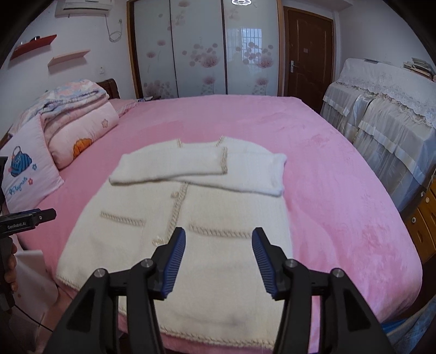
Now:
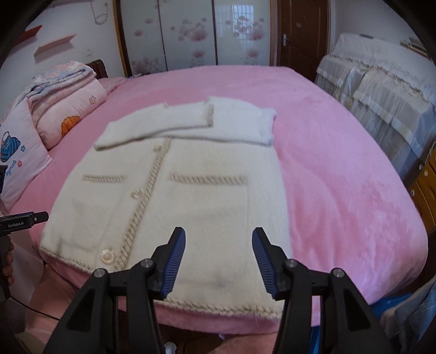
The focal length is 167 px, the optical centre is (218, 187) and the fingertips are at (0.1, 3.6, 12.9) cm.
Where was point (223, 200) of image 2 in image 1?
[237, 253]
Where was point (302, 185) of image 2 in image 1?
[307, 236]
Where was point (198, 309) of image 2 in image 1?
[215, 342]
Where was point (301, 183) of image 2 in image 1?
[306, 234]
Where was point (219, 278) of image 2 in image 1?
[233, 319]
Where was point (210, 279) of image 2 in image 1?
[226, 320]
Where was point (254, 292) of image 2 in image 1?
[262, 329]
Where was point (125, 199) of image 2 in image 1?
[146, 245]
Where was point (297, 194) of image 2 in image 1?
[303, 246]
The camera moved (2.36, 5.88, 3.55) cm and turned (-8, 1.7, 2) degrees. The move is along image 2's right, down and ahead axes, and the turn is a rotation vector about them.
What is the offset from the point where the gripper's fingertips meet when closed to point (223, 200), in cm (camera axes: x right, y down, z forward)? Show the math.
In image 1: (237, 253)
Lens distortion: too large to triangulate
Depth by eye: about 27.3 cm
Right of the camera = (x - centre x) * depth / focal length = (223 - 218) * 27.3 / 167 = 0.8 cm
Down from the camera = (y - centre y) * depth / focal length = (200 - 187) * 27.3 / 167 = 2.1 cm
From the fingertips = (right, down, depth) - fingertips = (0.8, 2.1, 27.3) - (0.1, 3.6, 12.9) = (0.7, -1.5, 14.4) cm
Between the fingers? no
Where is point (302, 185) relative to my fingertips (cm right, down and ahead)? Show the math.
In image 1: (307, 236)
Lens distortion: too large to triangulate
Depth by eye: about 29.5 cm
Right of the camera: about 16.2 cm
Down from the camera: about -0.4 cm
From the fingertips = (right, down, depth) - fingertips = (16.2, -0.4, 29.5) - (0.1, 3.6, 12.9) = (16.1, -4.0, 16.6) cm
Between the fingers? no
